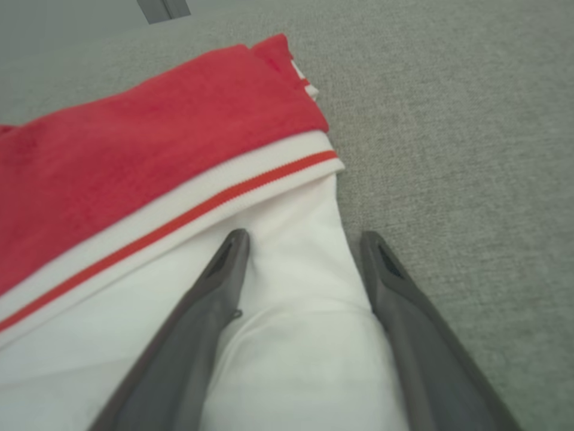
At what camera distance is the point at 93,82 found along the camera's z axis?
0.183 m

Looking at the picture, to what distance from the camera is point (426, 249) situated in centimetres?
8.9

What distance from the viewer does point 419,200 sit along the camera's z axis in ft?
0.319

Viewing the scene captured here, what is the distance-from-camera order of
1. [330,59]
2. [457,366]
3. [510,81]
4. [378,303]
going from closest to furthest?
[457,366] → [378,303] → [510,81] → [330,59]

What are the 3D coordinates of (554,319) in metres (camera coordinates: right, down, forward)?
(0.070, 0.027, 0.074)

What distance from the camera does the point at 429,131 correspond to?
0.112 m

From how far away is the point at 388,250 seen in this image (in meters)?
0.088

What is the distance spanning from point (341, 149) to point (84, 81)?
0.178 m

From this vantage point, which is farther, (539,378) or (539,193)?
(539,193)

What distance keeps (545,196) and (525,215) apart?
0.011 metres

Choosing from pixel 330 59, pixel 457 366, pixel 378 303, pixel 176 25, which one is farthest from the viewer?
pixel 176 25

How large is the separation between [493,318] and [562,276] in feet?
0.078

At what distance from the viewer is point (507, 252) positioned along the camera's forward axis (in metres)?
0.084

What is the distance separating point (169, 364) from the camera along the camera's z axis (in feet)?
0.210

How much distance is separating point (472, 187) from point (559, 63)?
0.273ft

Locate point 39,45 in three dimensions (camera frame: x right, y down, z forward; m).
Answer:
(-0.442, -0.305, 0.515)

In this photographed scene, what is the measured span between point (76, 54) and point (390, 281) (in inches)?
10.79

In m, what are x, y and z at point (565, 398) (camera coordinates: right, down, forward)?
(0.066, 0.043, 0.065)

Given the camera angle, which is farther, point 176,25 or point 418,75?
point 176,25

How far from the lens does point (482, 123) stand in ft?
0.358

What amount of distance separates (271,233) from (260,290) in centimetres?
2.0

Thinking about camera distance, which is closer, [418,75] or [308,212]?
[308,212]

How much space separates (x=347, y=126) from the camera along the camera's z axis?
4.73 inches
